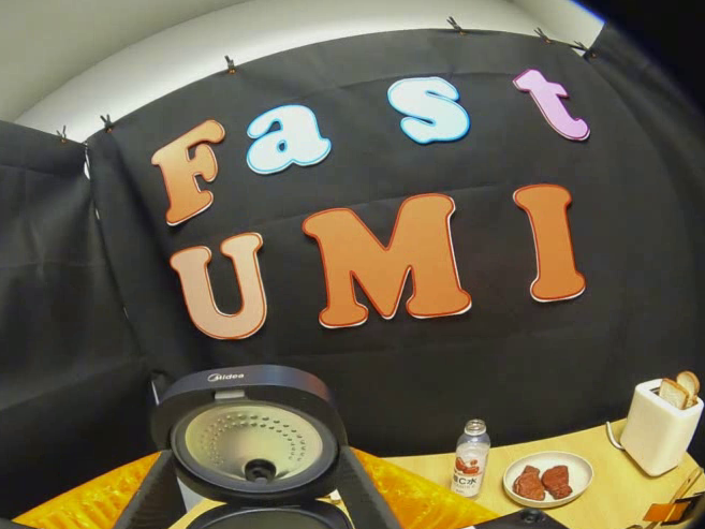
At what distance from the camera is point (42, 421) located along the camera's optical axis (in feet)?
1.61

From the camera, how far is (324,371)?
2.814 ft

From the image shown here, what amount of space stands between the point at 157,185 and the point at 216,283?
47.8 cm

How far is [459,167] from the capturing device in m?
0.80

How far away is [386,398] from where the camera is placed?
813 millimetres

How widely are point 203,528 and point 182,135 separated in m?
1.22

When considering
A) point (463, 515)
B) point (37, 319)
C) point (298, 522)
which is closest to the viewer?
point (463, 515)

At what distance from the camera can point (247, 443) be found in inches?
13.98

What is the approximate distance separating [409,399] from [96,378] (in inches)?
35.78

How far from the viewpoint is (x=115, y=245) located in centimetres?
104.2

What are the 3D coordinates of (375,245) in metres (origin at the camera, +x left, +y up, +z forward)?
(-0.056, 0.053, 0.829)

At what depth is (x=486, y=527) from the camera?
6.4 centimetres

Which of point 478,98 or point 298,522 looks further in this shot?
point 478,98

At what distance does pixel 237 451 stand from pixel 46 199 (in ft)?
3.76

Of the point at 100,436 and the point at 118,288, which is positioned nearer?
the point at 100,436

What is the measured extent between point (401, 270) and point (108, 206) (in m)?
1.10

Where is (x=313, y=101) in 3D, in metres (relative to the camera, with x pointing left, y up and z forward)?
(0.072, 0.535, 0.887)

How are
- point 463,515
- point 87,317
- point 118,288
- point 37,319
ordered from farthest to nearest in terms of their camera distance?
point 118,288
point 87,317
point 37,319
point 463,515

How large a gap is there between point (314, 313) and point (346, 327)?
92 mm

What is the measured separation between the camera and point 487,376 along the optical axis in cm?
76.8

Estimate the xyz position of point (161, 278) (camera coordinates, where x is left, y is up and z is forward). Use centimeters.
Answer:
(65.8, -4.1, 105.7)

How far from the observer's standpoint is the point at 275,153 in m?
0.91
